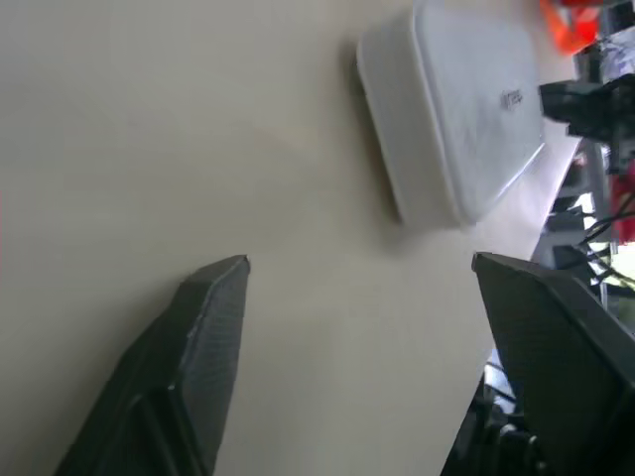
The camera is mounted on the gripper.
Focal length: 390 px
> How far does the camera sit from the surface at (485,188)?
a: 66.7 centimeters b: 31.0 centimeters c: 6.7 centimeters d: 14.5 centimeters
d
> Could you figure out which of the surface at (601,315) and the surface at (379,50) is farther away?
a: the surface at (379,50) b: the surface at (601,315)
a
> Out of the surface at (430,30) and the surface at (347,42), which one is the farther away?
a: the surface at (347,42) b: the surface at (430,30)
a
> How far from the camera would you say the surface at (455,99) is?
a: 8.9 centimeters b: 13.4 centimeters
b
